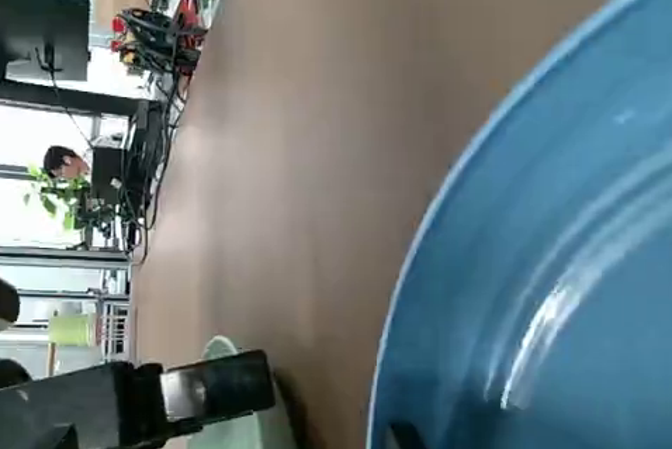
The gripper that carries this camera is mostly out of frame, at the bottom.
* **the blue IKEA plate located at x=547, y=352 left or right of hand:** right
